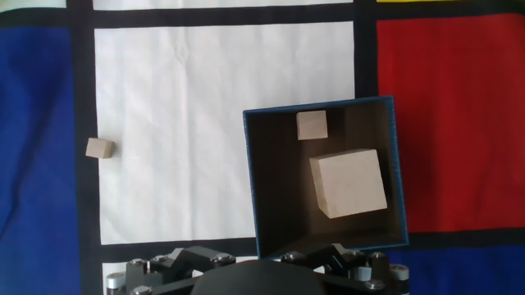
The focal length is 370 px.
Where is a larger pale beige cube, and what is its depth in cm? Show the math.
Location: (345, 171)
Edge pixels: (342, 152), (354, 213)
Span in the image = sqrt((354 - 342)**2 + (213 - 152)**2) = 62 px
True span ~ 6.1 cm
Depth = focal length * true span / span in the image = 370 * 6.1 / 62 = 36.4 cm
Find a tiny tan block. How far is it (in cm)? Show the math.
Location: (312, 128)
Edge pixels: (297, 126), (326, 124)
Span in the image = sqrt((326 - 297)**2 + (126 - 124)**2) = 29 px
True span ~ 3.1 cm
Depth = focal length * true span / span in the image = 370 * 3.1 / 29 = 39.6 cm
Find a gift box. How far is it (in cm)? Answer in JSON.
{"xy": [294, 226], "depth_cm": 42.0}
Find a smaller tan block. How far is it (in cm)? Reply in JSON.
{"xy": [99, 150], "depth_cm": 40.5}
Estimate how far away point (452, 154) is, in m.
0.43
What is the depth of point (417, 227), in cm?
42.8
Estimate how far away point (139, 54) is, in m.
0.42
